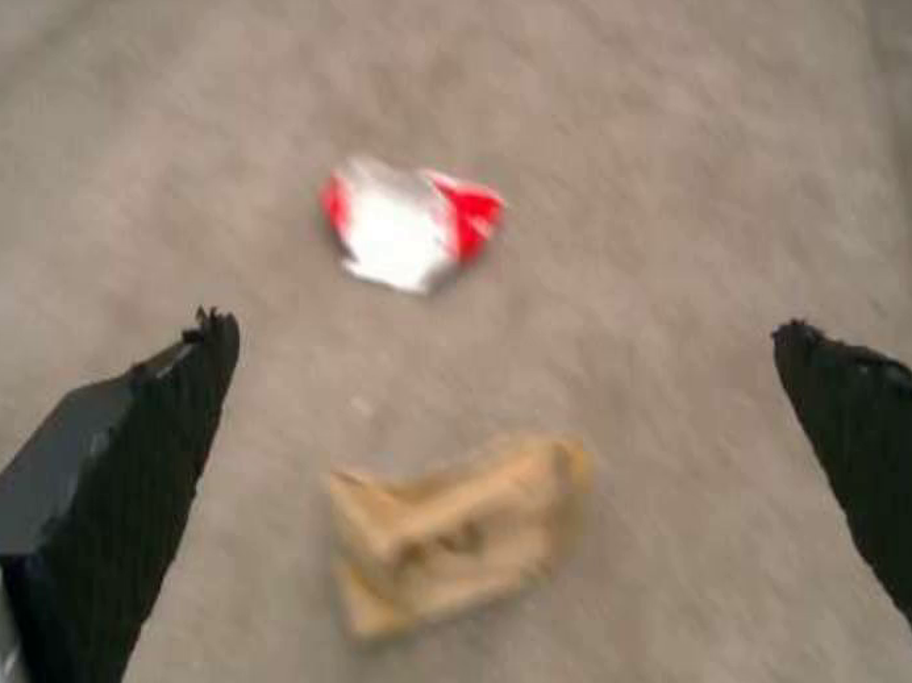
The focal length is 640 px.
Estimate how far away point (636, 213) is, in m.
0.635
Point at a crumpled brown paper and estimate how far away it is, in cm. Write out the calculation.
Location: (457, 532)
Edge pixels: (334, 560), (578, 512)
Apparent span = sqrt((578 - 334)**2 + (560 - 512)**2) = 249 px
True span ~ 16.5 cm
Distance from the camera = focal length * true span / apparent span = 640 * 16.5 / 249 = 42.4 cm
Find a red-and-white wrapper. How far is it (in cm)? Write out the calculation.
Location: (409, 225)
Edge pixels: (320, 199), (481, 251)
Apparent span = sqrt((481 - 320)**2 + (251 - 199)**2) = 169 px
True span ~ 15.2 cm
Distance from the camera = focal length * true span / apparent span = 640 * 15.2 / 169 = 57.6 cm
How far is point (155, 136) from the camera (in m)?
0.675
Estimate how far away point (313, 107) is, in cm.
71.4
